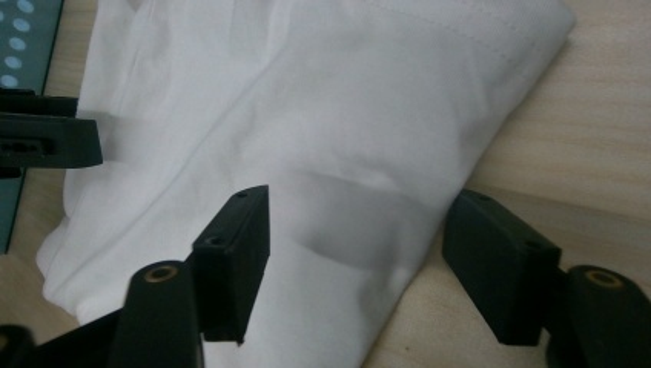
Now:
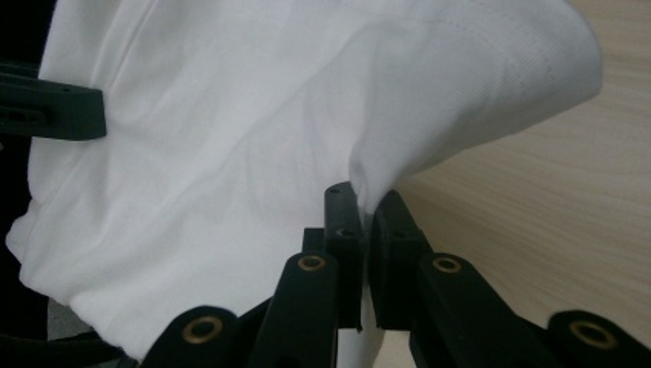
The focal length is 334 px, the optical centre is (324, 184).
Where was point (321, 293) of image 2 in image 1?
on the gripper
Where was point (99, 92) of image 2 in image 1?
moved
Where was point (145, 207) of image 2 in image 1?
out of view
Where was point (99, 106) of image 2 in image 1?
moved
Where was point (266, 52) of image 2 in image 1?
out of view
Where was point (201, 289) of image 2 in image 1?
out of view
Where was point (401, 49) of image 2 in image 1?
out of view
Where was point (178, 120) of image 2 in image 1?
out of view
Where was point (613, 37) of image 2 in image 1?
out of view
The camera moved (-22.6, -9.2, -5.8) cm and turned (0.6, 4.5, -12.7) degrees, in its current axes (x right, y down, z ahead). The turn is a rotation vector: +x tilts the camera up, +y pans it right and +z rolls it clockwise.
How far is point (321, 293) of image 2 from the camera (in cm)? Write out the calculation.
Match in image 1: it moves with the camera, so can't triangulate
Estimated depth ≈ 6.0 cm
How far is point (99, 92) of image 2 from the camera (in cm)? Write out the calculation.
Match in image 1: it moved, so can't triangulate
Estimated depth ≈ 13.9 cm
